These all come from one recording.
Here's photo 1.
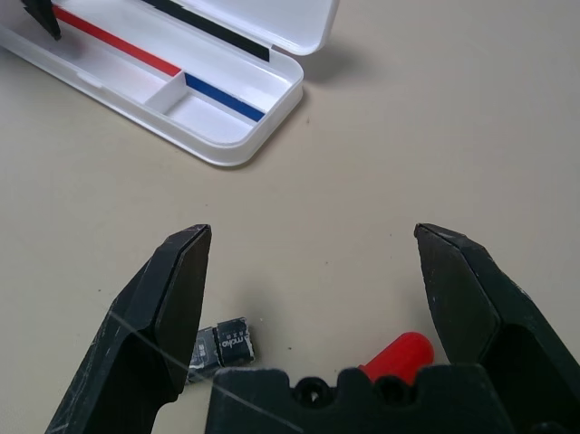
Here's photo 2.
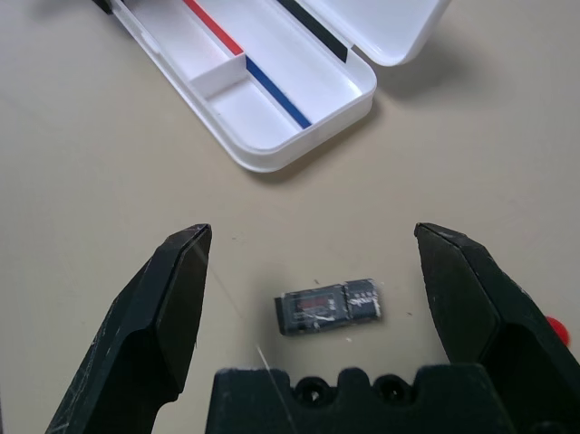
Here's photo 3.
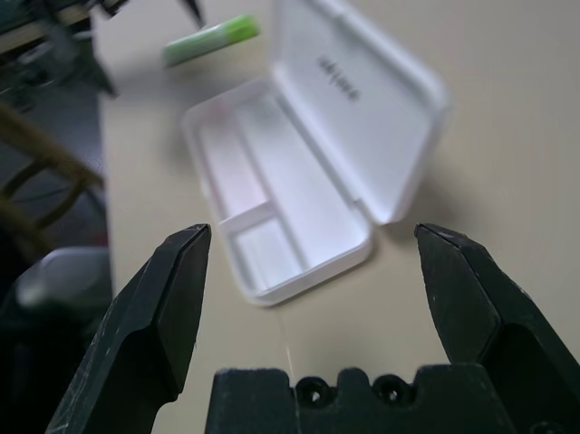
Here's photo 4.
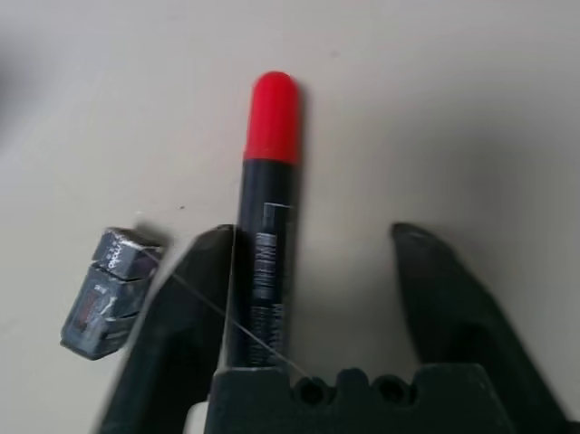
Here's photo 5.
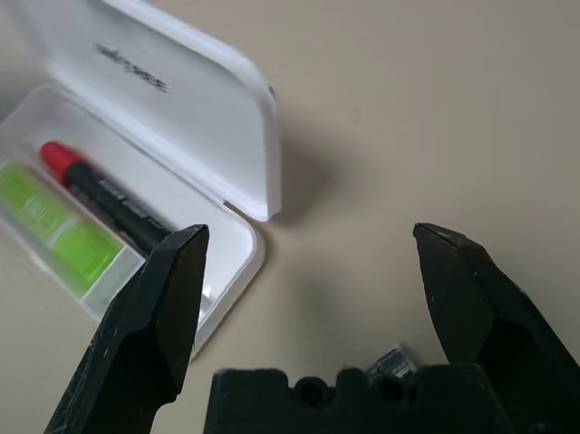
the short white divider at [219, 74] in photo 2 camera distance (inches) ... 8.1
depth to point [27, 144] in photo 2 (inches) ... 8.2
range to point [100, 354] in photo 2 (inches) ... 2.7
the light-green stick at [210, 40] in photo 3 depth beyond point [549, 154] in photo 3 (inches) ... 6.6
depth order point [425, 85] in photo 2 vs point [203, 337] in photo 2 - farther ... point [425, 85] in photo 2
